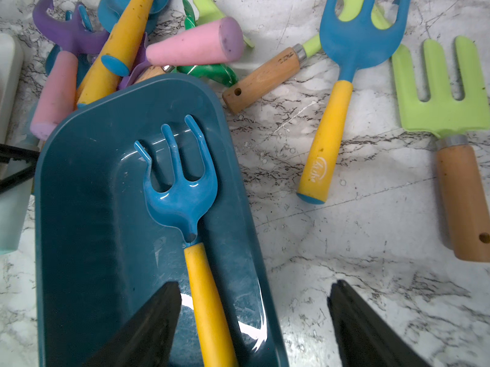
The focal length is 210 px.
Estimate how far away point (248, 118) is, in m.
0.219
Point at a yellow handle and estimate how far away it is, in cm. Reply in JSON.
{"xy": [318, 171], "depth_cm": 17.1}
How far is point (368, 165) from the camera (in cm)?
19.0
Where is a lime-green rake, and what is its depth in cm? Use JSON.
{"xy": [445, 116], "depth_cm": 17.9}
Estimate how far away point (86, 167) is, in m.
0.200
